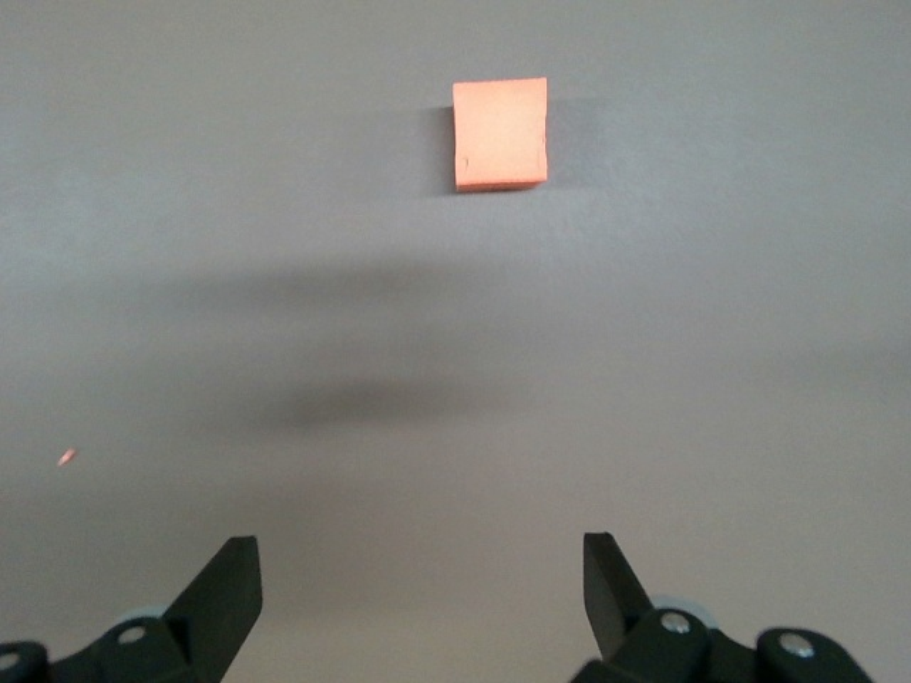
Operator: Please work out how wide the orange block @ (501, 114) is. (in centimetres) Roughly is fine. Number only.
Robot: 6
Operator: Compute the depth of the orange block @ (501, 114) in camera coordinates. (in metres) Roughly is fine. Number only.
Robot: 0.37
